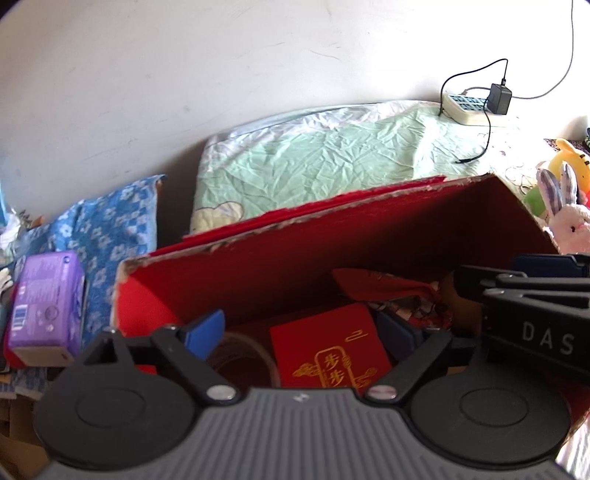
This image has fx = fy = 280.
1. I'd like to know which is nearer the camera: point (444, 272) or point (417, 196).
point (417, 196)
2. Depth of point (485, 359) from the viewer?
approx. 6.8 cm
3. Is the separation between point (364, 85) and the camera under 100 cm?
yes
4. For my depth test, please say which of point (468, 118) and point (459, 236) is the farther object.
point (468, 118)
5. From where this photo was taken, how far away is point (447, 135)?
approx. 43.5 cm
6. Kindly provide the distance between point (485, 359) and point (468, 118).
approx. 55.5 cm
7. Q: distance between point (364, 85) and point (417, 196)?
approx. 42.9 cm
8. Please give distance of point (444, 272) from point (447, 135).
approx. 31.8 cm
